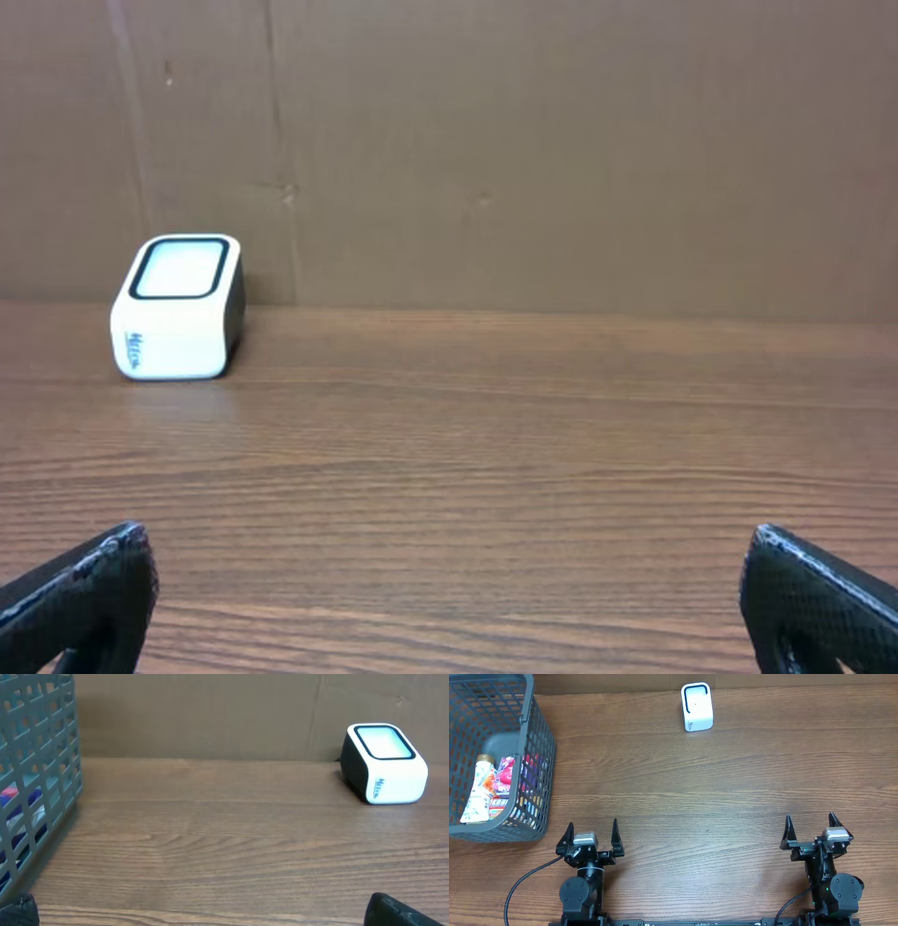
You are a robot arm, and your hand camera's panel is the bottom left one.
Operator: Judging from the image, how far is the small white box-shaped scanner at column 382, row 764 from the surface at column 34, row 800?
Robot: Best guess: 0.451 m.
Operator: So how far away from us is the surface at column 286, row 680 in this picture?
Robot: Somewhere near 0.558 m.
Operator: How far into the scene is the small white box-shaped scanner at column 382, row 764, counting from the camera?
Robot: 0.465 m, roughly.
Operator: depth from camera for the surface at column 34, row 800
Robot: 0.292 m.
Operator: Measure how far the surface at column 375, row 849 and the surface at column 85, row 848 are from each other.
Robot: About 0.357 m, straight-line.
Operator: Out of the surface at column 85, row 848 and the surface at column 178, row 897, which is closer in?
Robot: The surface at column 178, row 897 sits closer.
